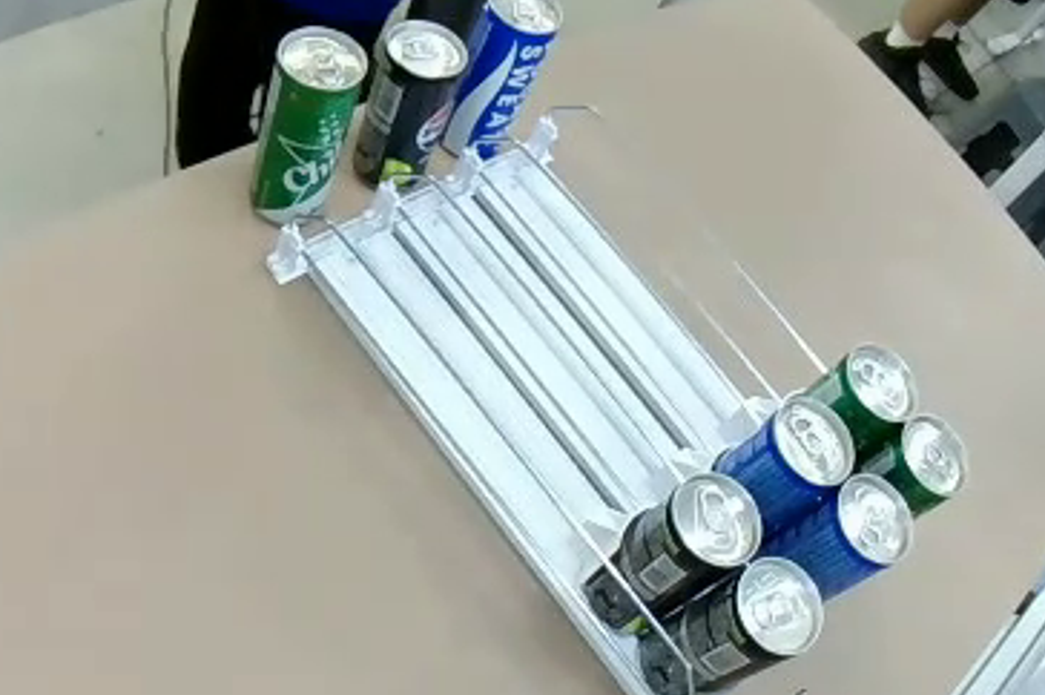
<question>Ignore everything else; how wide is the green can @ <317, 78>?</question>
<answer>About 2.0 inches</answer>
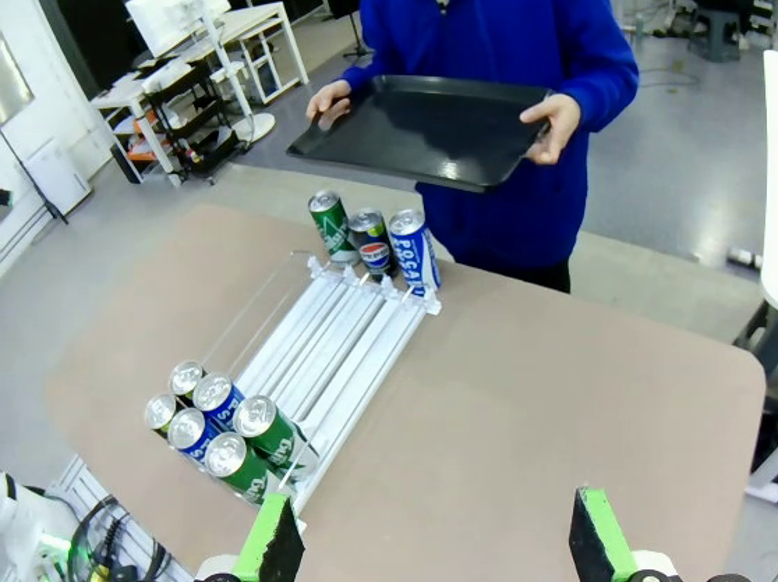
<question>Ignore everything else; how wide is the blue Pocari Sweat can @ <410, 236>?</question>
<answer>About 1.9 inches</answer>
